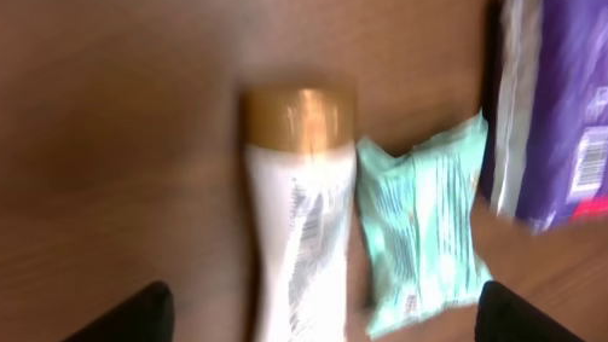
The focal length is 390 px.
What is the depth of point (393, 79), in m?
0.210
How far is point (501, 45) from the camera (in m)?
0.208
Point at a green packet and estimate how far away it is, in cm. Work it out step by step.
Location: (415, 186)
Opposite edges: (362, 227), (470, 224)
Span in pixels = √((470 − 362)² + (227 − 224)²) = 108 px
Actual span ≈ 5.7 cm
Depth = focal length × actual span / span in pixels = 390 × 5.7 / 108 = 20.6 cm
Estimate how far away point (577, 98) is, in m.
0.178
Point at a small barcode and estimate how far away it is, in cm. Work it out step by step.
Location: (595, 143)
Opposite edges: (584, 194), (597, 127)
Span in pixels = √((597 − 584)² + (194 − 127)²) = 68 px
Actual span ≈ 3.4 cm
Depth = focal length × actual span / span in pixels = 390 × 3.4 / 68 = 19.5 cm
